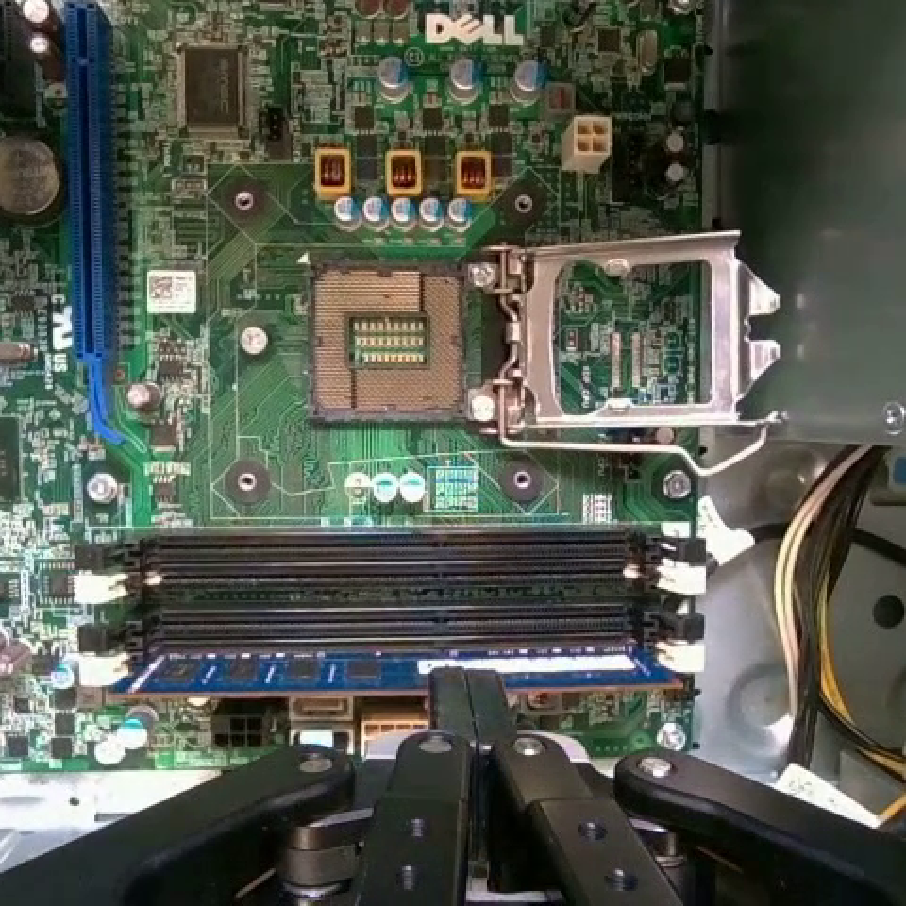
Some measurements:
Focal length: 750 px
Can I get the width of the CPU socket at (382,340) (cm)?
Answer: about 4.1 centimetres
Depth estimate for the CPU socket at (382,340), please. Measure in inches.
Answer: about 7.9 inches
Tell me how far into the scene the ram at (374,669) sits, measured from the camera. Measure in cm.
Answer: about 18.5 centimetres
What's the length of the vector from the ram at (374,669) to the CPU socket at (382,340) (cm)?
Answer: about 8.6 centimetres
